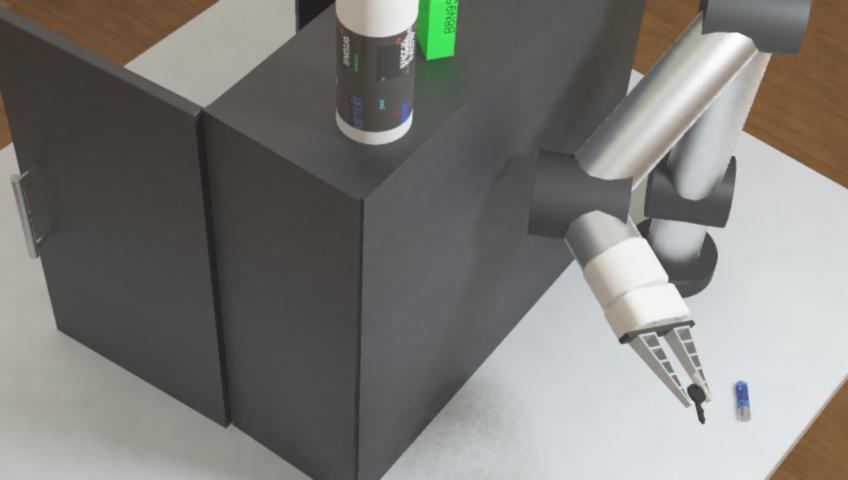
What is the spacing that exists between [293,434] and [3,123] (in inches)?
62.05

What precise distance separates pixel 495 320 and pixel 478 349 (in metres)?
0.04

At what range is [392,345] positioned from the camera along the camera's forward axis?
1.48 meters

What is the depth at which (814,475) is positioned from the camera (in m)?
2.50

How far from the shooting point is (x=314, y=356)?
57.92 inches

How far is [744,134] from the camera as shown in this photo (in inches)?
80.41

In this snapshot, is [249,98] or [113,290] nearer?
[249,98]

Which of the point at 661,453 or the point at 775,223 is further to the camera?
the point at 775,223

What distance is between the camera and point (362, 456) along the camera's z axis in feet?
5.15

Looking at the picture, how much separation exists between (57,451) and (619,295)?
67.5 cm

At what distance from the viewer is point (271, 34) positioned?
213.1cm

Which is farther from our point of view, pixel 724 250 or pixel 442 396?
pixel 724 250

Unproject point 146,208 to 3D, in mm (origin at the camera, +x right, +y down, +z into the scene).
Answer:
(-275, -31, 1461)

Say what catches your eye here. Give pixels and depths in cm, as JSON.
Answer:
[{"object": "battery", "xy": [743, 401], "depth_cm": 173.3}]

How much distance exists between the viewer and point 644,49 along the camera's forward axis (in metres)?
3.18

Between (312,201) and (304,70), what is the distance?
0.441 feet

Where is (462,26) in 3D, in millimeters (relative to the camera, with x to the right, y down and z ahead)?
(37, -203, 1401)

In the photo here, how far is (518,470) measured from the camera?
5.495 feet
